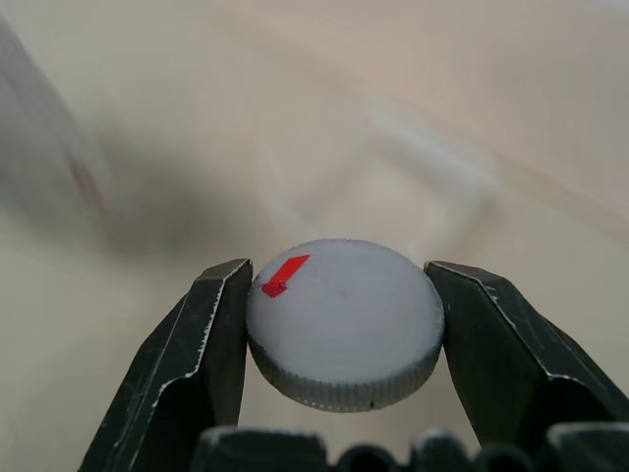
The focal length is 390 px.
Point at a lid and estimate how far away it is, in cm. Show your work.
Pixel: (344, 319)
Endpoints: (247, 325), (443, 325)
Apparent span = 443 - 247 = 196 px
Physical span: about 4.3 cm
Distance = focal length * physical span / apparent span = 390 * 4.3 / 196 = 8.6 cm
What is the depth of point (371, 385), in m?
0.073
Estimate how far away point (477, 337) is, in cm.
7.4
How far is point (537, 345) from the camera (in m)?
0.061
